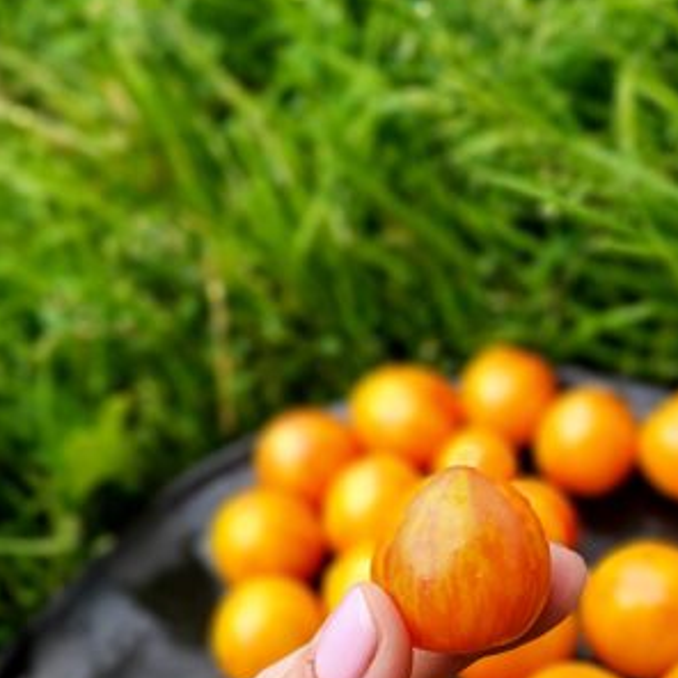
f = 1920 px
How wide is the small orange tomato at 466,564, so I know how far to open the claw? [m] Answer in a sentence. I'd estimate 0.029 meters.
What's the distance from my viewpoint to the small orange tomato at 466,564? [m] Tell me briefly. Looks like 0.312 meters.
